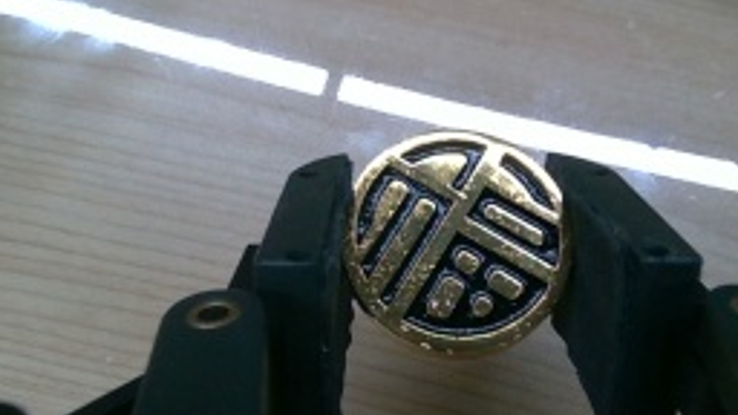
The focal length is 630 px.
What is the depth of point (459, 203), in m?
0.083
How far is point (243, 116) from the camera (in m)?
0.153
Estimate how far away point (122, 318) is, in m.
0.135
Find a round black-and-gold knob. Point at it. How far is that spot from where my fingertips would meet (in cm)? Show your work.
Where the fingertips would meet: at (443, 194), depth ≈ 11.2 cm
Round black-and-gold knob: at (456, 249), depth ≈ 8.1 cm
Ahead = object depth - fingertip depth = 8.1 - 11.2 = -3.1 cm
Right of the fingertips ≈ -0.1 cm
Down from the fingertips ≈ 0.5 cm
Total distance = sqrt(ahead^2 + right^2 + down^2) = sqrt((-3.1)^2 + (-0.1)^2 + 0.5^2) = 3.1 cm
